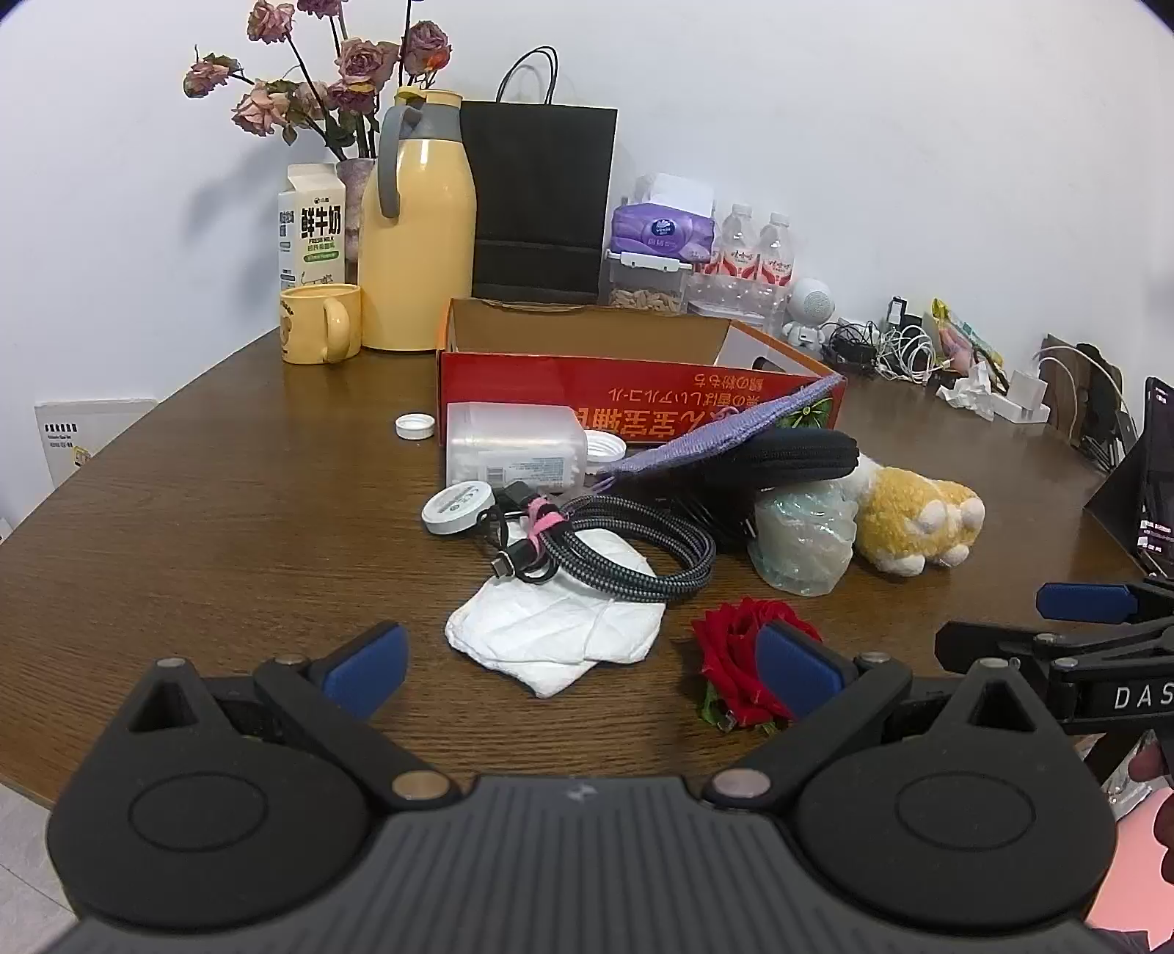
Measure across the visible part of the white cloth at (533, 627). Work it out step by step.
Physical size ≈ 7.6 cm
Edge pixels: (463, 604), (634, 661)
Size in the image = √((634 − 463)² + (661 − 604)²) = 180 px
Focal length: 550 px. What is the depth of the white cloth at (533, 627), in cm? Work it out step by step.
Depth = focal length × physical size ÷ size in the image = 550 × 7.6 ÷ 180 = 23.2 cm
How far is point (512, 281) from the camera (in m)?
0.700
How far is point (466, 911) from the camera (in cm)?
3.9
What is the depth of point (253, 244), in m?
0.716
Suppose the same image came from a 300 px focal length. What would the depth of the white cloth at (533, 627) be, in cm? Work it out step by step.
Depth = focal length × physical size ÷ size in the image = 300 × 7.6 ÷ 180 = 12.7 cm
